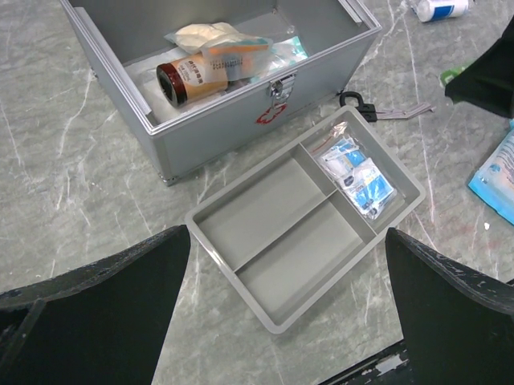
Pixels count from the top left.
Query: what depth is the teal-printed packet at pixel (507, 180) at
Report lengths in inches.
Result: 18.6
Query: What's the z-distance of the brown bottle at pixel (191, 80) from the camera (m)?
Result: 0.350
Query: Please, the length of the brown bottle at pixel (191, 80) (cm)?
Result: 6.7
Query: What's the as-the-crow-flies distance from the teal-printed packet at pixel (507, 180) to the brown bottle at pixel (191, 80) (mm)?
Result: 424
